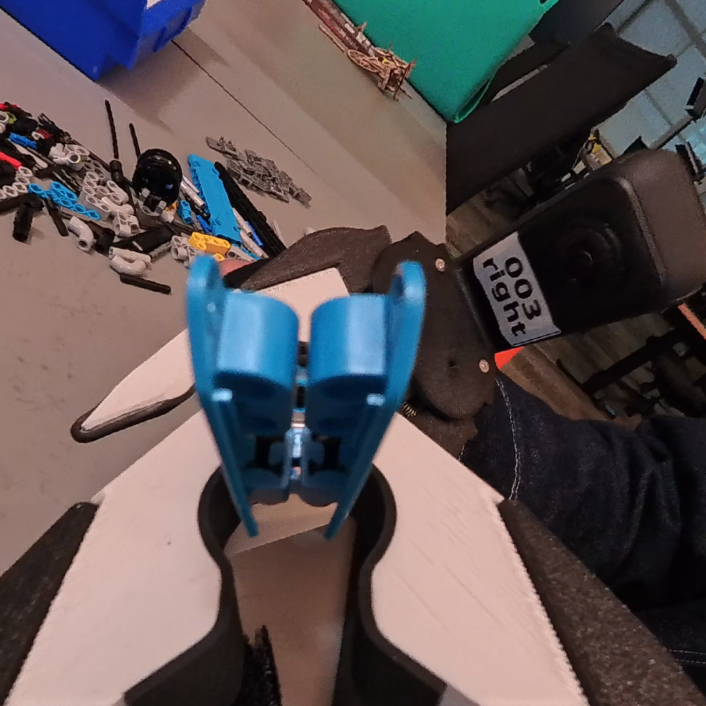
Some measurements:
1. What's the depth to the spot at (550, 185)?
a. 125.0 centimeters
b. 448.9 centimeters
c. 236.9 centimeters
b
2. What's the depth to the spot at (487, 14)?
a. 213.1 centimeters
b. 124.7 centimeters
c. 73.0 centimeters
d. 42.7 centimeters
b
3. What's the depth to the spot at (457, 60)?
a. 57.0 centimeters
b. 129.2 centimeters
c. 85.8 centimeters
b
4. What's the depth to the spot at (266, 466)?
a. 7.8 centimeters
b. 5.4 centimeters
a
5. What's the depth to the spot at (649, 247)?
a. 28.0 centimeters
b. 9.7 centimeters
c. 16.5 centimeters
c
6. What's the depth to the spot at (110, 638)?
a. 21.8 centimeters
b. 11.7 centimeters
c. 6.2 centimeters
c
7. Tell me the distance from the camera to the spot at (41, 652).
a. 6.0 centimeters
b. 2.8 centimeters
c. 13.0 centimeters
a
8. Let me check the distance from the spot at (110, 638) to the spot at (649, 247).
a. 30.9 centimeters
b. 16.4 centimeters
c. 58.3 centimeters
d. 110.0 centimeters
b
